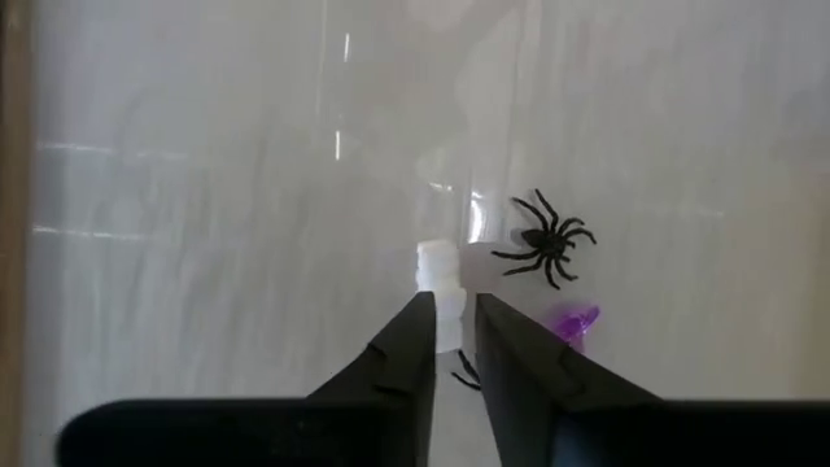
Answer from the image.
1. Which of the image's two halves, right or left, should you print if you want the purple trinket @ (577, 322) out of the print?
left
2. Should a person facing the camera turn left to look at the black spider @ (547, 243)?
yes
